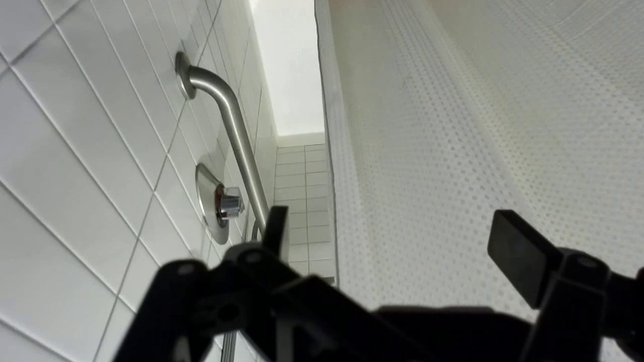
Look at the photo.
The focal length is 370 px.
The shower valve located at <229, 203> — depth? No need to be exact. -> 743 mm.
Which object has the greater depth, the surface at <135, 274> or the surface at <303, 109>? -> The surface at <303, 109>.
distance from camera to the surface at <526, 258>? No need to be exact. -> 133 mm.
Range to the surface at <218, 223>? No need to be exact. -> 745 mm.
